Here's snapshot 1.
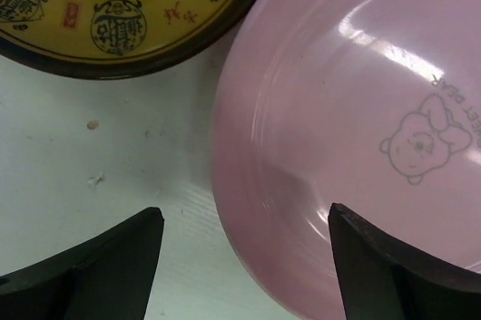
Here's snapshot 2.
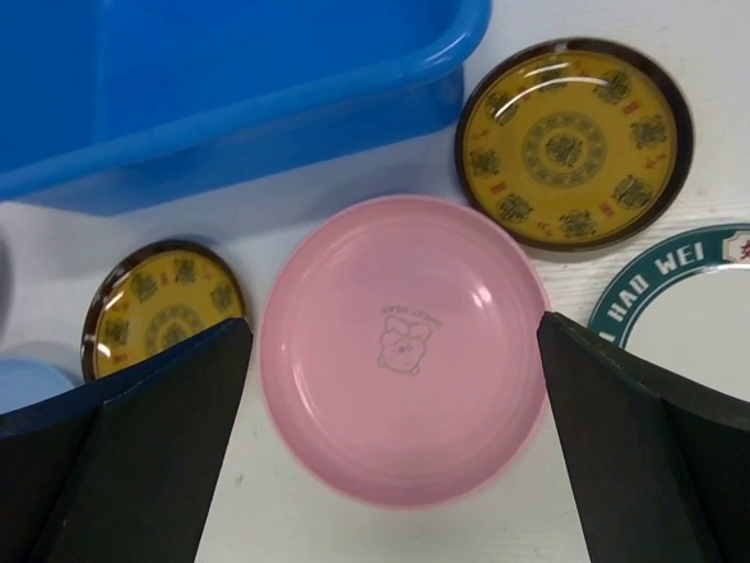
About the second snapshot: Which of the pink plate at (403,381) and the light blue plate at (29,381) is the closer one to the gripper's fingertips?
The pink plate
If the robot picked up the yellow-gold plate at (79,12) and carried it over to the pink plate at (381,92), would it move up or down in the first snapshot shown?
Down
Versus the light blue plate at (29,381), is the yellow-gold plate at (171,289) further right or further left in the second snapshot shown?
Right
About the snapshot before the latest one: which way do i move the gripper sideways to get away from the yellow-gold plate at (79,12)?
Right
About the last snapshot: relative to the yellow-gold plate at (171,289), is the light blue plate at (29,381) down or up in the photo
Down
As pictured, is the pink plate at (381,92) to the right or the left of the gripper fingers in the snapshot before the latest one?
Right
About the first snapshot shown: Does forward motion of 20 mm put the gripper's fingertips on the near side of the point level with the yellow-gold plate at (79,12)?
Yes
